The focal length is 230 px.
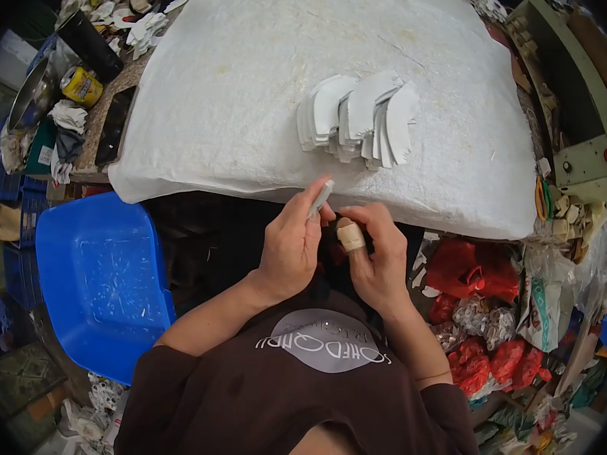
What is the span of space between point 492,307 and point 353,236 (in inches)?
47.73

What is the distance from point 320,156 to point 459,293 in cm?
89.9

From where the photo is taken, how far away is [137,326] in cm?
55.1

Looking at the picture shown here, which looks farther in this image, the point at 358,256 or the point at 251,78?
the point at 251,78

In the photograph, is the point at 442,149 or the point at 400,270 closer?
the point at 400,270

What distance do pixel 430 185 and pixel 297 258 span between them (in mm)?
257

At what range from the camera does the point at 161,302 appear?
15.61 inches

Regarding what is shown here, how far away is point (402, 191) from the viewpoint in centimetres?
32.7

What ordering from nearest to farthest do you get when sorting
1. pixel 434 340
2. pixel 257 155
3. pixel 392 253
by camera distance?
1. pixel 392 253
2. pixel 434 340
3. pixel 257 155

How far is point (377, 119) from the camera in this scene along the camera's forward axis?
0.24 meters

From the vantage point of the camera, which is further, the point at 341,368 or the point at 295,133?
the point at 295,133

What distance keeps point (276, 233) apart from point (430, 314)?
119.8 cm

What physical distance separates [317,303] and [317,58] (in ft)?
1.37

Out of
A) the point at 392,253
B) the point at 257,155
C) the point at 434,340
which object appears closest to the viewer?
the point at 392,253

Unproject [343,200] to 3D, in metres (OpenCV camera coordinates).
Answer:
(0.058, -0.040, 0.337)

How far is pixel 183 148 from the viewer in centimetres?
31.4

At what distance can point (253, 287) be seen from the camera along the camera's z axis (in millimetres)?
243

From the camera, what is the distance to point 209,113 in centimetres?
32.0

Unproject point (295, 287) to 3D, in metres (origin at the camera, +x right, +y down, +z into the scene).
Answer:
(-0.009, 0.062, 0.233)

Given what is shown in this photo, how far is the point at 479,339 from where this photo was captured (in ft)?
2.67

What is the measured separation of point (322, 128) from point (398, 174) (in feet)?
0.47

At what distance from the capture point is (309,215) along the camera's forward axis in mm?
224

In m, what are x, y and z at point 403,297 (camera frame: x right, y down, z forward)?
(0.104, 0.072, 0.218)
